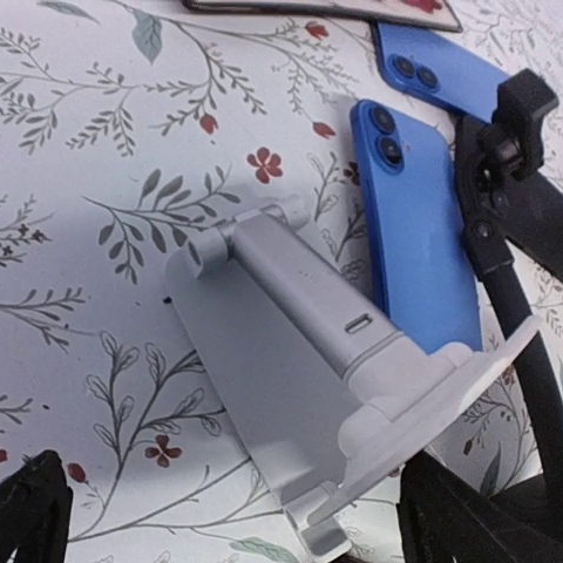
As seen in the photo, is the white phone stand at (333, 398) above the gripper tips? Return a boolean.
true
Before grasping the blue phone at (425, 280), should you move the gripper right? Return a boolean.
true
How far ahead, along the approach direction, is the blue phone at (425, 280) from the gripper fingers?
about 8.5 cm
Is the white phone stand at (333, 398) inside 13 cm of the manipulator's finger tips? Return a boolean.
true
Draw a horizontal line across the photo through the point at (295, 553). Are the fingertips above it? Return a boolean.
true
